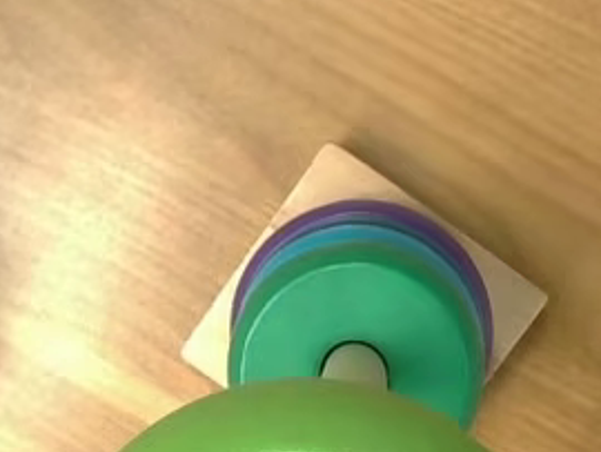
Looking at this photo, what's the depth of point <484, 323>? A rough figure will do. Roughly 24 cm
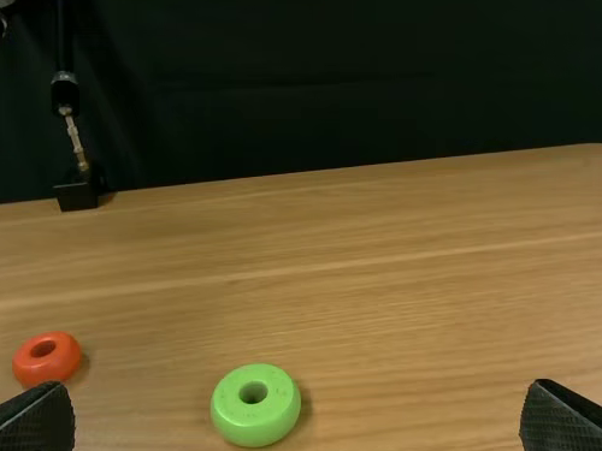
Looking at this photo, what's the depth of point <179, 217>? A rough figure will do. Roughly 53 cm
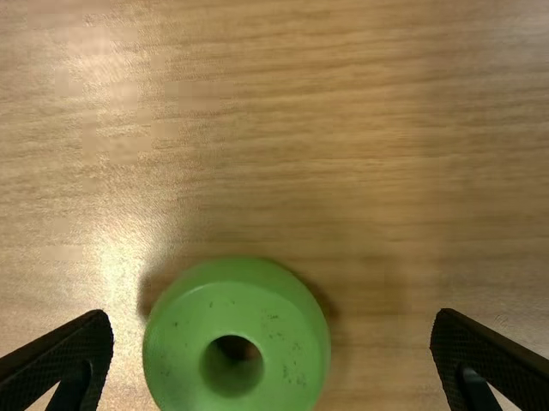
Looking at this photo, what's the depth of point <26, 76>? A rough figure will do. Roughly 10 cm
